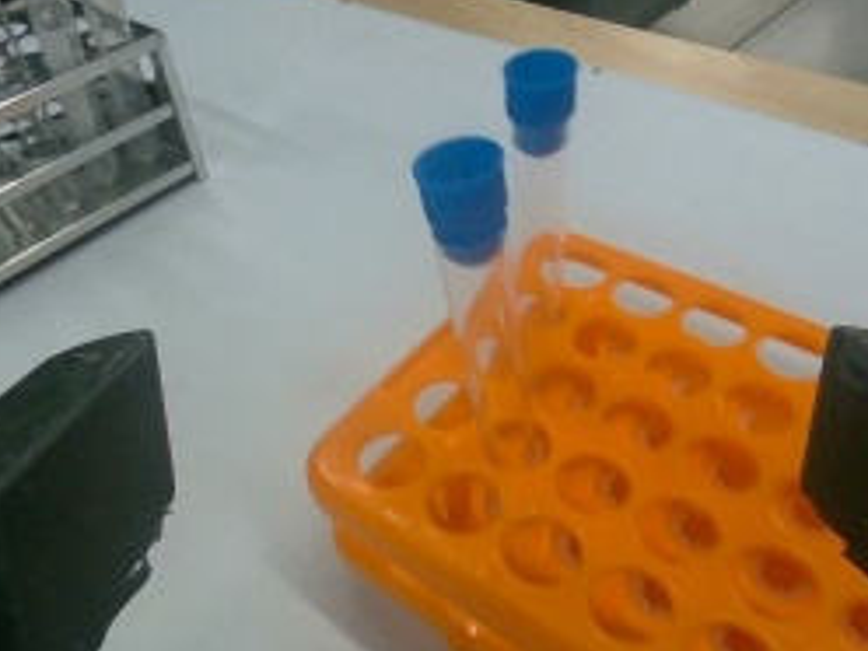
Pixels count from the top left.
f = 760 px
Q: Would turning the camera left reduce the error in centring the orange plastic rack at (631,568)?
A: no
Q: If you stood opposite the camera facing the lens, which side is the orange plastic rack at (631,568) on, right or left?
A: left
